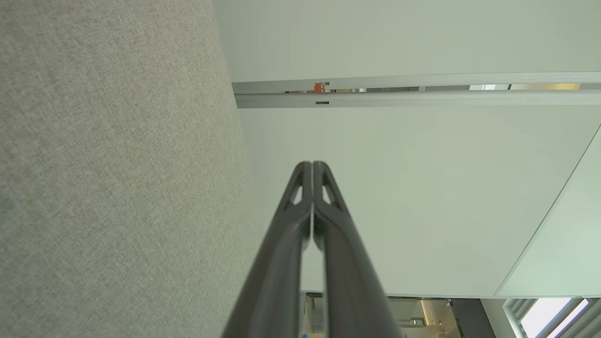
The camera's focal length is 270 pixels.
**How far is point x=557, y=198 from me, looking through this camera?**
800 millimeters

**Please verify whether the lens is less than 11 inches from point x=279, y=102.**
no

